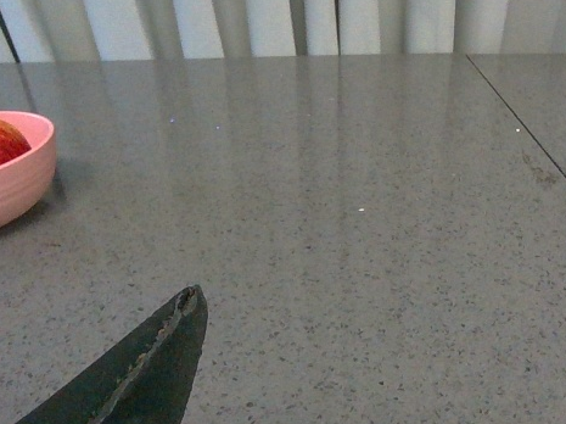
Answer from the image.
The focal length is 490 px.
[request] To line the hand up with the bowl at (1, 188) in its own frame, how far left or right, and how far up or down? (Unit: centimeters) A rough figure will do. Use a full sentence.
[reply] The alignment correction needed for the bowl at (1, 188) in gripper coordinates is 22cm to the left and 8cm down.
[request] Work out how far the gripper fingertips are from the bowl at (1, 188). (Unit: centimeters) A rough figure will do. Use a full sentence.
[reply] Measured at the fingertips, my distance to the bowl at (1, 188) is 30cm.
